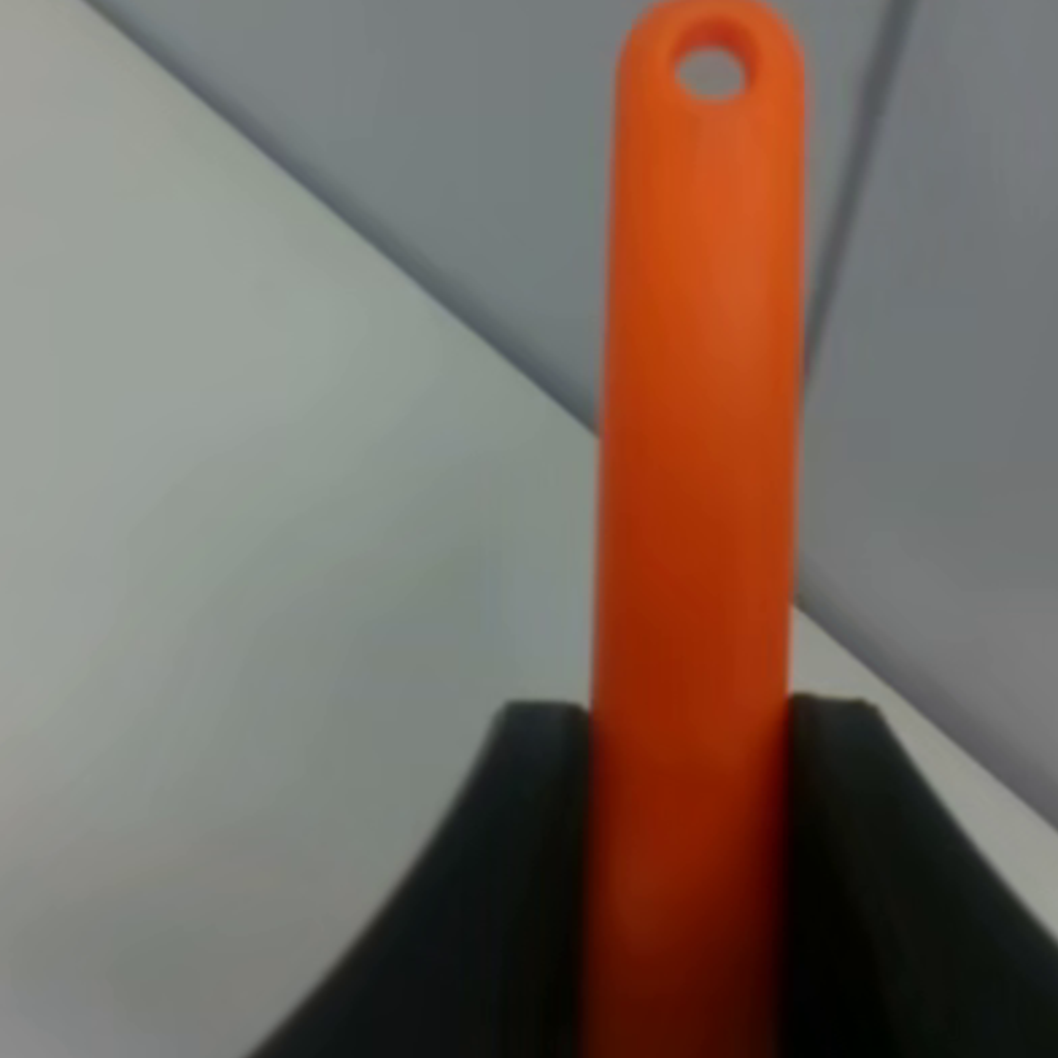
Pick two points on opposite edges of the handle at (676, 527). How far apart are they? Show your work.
True span ≈ 1.3 cm
Edge pixels: (600, 525), (791, 532)
Span in the image = √((791 - 600)² + (532 - 525)²) = 191 px
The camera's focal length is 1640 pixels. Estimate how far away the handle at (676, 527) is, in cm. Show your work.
Distance from the camera = focal length · true span / span in the image = 1640 · 1.3 / 191 = 11.2 cm
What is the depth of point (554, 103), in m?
0.315
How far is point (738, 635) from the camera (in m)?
0.107
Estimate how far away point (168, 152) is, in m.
0.411
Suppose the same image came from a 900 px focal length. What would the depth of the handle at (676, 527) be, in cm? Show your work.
Distance from the camera = focal length · true span / span in the image = 900 · 1.3 / 191 = 6.1 cm
